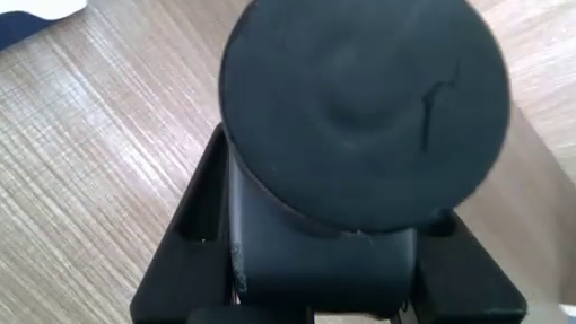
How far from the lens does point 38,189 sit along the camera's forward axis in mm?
177

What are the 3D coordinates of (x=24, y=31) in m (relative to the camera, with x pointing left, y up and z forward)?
(0.136, 0.067, 0.179)

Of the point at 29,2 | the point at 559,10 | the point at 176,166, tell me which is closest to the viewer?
the point at 29,2

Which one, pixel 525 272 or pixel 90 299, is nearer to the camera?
pixel 90 299

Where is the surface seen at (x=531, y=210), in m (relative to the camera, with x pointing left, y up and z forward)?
(-0.239, -0.047, 0.380)

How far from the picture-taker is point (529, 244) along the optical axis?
1.203 feet

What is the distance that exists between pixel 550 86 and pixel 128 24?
15.63 inches

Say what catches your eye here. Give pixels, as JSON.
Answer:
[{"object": "black round-topped container", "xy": [365, 114]}]

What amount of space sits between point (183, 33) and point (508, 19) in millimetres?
315

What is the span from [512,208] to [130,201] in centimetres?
34.2

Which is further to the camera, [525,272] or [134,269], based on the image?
[525,272]

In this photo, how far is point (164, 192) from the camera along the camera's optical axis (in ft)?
0.679

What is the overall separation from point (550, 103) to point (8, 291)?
475 millimetres

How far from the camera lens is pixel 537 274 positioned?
0.363 metres

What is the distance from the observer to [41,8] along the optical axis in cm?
17.3

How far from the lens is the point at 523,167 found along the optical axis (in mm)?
390

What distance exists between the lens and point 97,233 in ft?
0.612

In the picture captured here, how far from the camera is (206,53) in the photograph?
0.780ft
